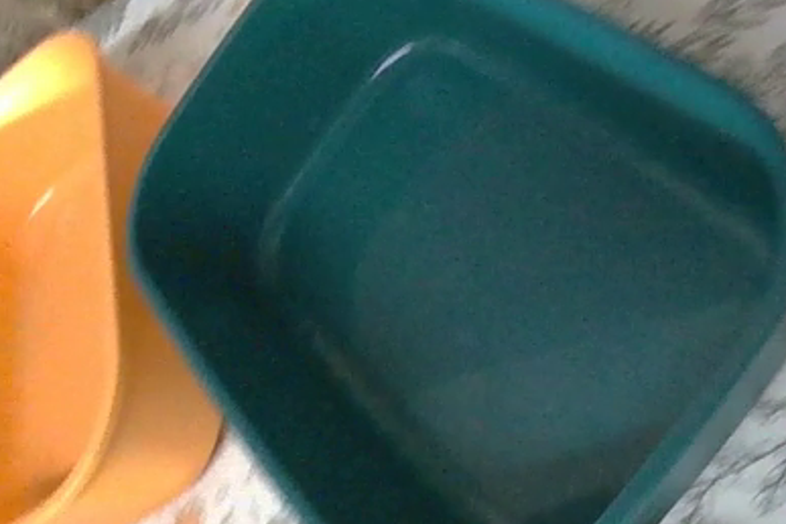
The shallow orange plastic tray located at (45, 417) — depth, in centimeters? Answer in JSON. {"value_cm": 40.0}
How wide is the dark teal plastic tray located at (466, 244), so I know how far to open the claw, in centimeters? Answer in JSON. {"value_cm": 16.0}
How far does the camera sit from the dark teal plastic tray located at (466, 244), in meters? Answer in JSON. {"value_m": 0.302}
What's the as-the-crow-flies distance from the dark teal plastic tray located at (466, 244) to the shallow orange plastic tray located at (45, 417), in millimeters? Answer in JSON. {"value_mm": 253}
